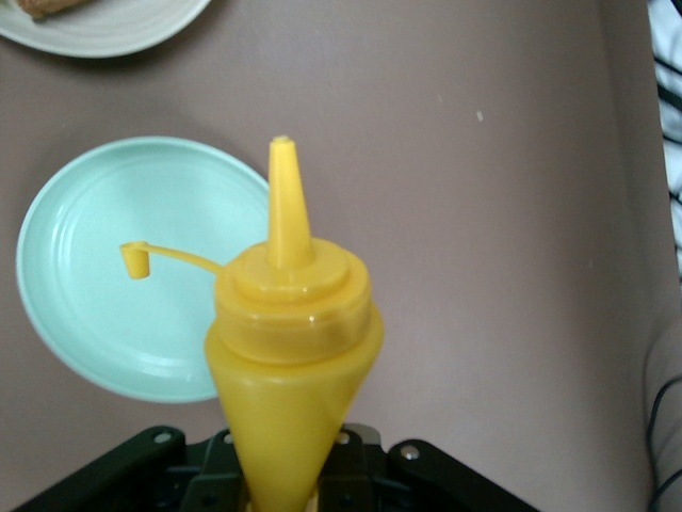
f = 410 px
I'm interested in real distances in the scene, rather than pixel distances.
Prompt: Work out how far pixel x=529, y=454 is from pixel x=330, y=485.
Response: roughly 43 centimetres

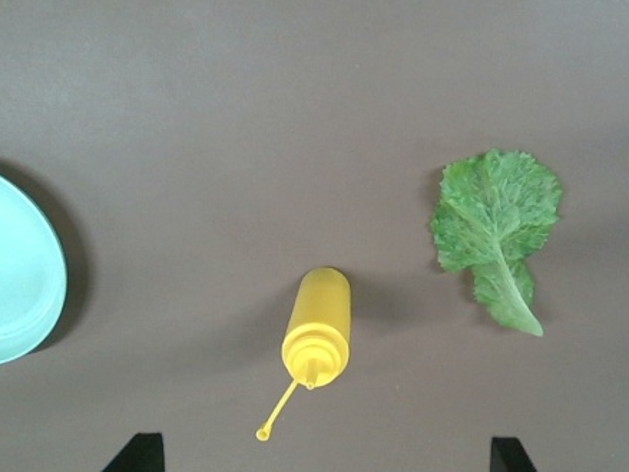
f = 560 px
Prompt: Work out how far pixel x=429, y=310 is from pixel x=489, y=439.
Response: roughly 16 centimetres

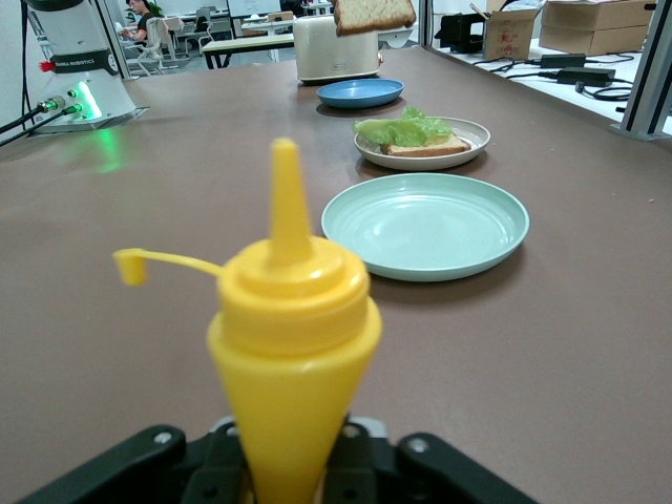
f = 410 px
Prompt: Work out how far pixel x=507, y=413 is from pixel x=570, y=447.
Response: roughly 3 centimetres

